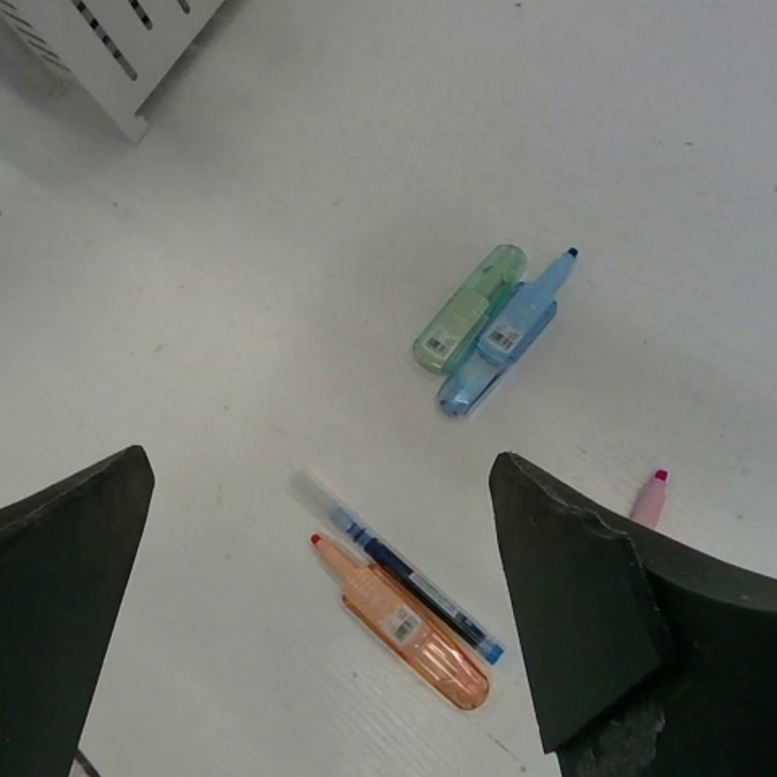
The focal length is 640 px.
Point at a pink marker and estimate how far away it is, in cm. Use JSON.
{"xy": [648, 505], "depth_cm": 30.7}
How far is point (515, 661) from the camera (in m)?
0.309
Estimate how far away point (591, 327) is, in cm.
34.7
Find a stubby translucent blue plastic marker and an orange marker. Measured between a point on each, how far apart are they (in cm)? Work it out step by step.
Stubby translucent blue plastic marker: pixel (509, 335), depth ≈ 34.3 cm
Orange marker: pixel (403, 624), depth ≈ 31.9 cm
Gap across the image ≈ 15.9 cm
Depth gap = 34.3 - 31.9 = 2.4 cm
Distance = sqrt(gap across the image^2 + depth gap^2) = sqrt(15.9^2 + 2.4^2) = 16.1 cm
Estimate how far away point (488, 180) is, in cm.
38.9
